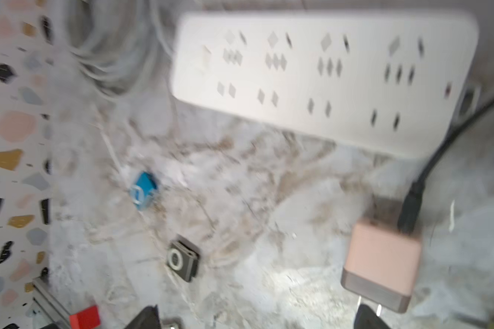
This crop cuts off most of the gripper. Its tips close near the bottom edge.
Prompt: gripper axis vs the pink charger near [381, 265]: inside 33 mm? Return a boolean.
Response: False

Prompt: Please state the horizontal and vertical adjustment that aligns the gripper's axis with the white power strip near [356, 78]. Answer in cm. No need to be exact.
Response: Right by 6 cm; up by 7 cm.

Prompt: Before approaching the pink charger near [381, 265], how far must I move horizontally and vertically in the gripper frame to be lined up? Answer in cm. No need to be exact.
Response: Right by 8 cm; down by 3 cm.

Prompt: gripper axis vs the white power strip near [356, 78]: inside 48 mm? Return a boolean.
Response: False

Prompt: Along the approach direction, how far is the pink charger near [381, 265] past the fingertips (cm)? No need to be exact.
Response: About 5 cm.

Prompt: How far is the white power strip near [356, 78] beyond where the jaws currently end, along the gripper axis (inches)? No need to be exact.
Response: About 4 in.

